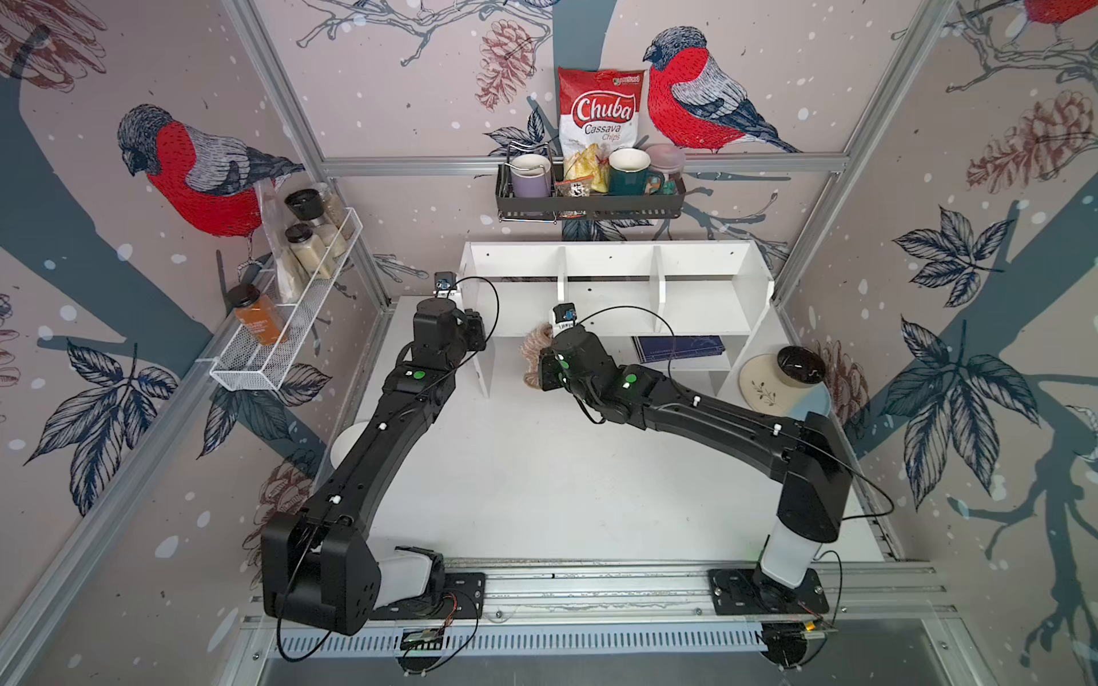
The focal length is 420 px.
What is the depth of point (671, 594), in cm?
75.6
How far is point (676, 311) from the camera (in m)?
0.86
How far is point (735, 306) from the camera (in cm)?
87.2
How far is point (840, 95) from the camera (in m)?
0.86
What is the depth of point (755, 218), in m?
1.12
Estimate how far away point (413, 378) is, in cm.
57.5
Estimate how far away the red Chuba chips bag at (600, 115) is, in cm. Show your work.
Real size ≈ 16.7 cm
Edges: (559, 115), (640, 115)
Size in pixels = 640 − 559 = 81 px
Distance = focal length × real size / size in pixels = 420 × 16.7 / 81 = 86.6 cm
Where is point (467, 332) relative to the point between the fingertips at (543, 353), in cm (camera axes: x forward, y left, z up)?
-9.0, 12.7, 4.0
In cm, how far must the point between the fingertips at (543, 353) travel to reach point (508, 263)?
20.6
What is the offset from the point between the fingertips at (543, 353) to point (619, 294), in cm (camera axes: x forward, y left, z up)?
8.8, -16.0, 12.1
